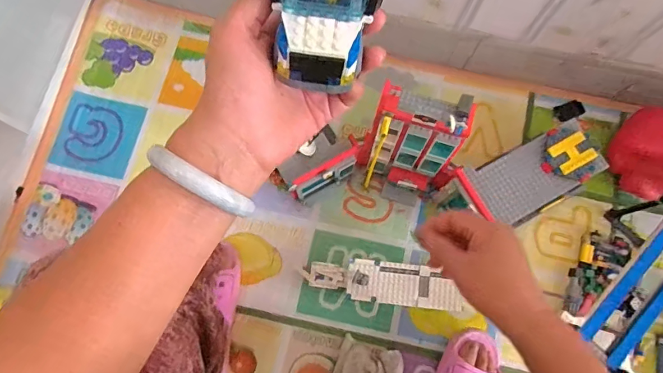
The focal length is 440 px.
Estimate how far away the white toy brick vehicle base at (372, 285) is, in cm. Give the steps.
Endpoints: (298, 271), (458, 290)
Real size: about 26.5 cm
Size in the image = sqrt((458 - 298)^2 + (290 - 271)^2) = 161 px
Depth = focal length * real size / size in the image = 440 * 26.5 / 161 = 72.4 cm
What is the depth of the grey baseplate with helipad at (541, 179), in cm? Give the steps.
Endpoints: (468, 206), (598, 149)
Real size: about 22.3 cm
Size in the image = sqrt((598 - 468)^2 + (206 - 149)^2) = 142 px
Depth = focal length * real size / size in the image = 440 * 22.3 / 142 = 69.1 cm
